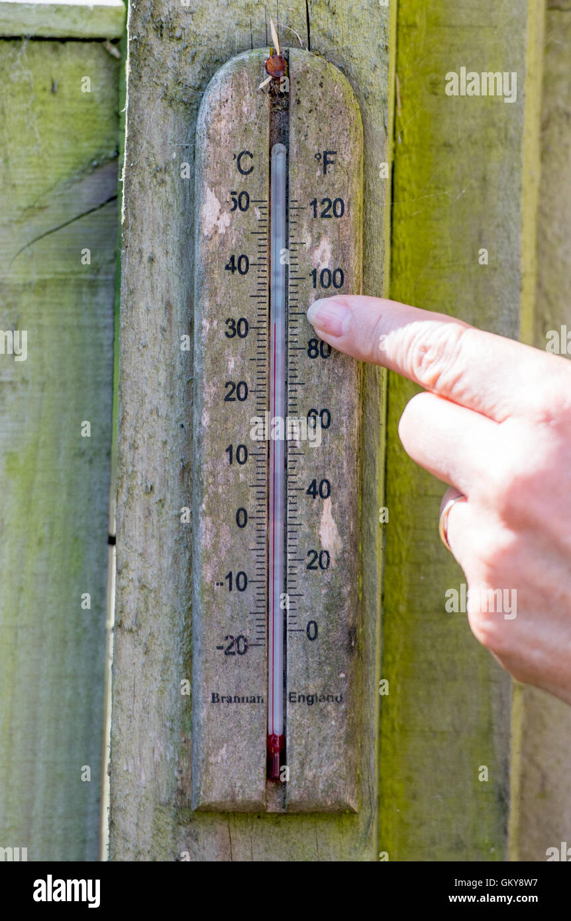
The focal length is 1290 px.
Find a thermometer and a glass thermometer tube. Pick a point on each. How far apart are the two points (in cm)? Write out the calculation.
Thermometer: pixel (275, 441), depth ~ 33.7 cm
Glass thermometer tube: pixel (276, 457), depth ~ 33.6 cm
Offset across the image ~ 0.4 cm
Depth offset = 33.7 - 33.6 = 0.1 cm
Straight-line distance = sqrt(offset across the image**2 + depth offset**2) = sqrt(0.4**2 + 0.1**2) = 0.4 cm
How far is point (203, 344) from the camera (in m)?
0.34
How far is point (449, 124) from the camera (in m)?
0.37
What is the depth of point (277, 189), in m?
0.34
